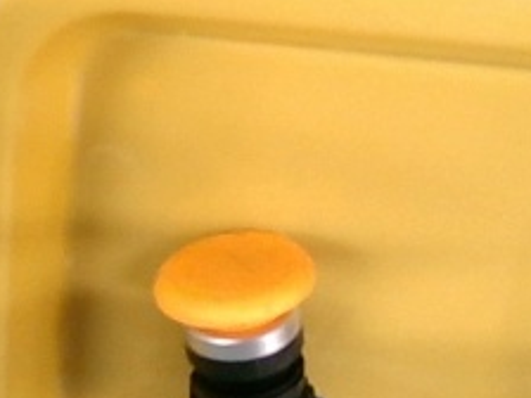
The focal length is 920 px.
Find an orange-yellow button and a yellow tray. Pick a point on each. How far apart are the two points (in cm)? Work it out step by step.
Orange-yellow button: pixel (238, 280), depth ≈ 21.5 cm
Yellow tray: pixel (506, 162), depth ≈ 23.1 cm
Gap in the image plane ≈ 7.4 cm
Depth gap = 23.1 - 21.5 = 1.6 cm
Total distance = √(gap in the image plane² + depth gap²) = √(7.4² + 1.6²) = 7.6 cm
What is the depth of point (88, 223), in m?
0.241
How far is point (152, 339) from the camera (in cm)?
25.1
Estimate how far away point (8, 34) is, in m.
0.199
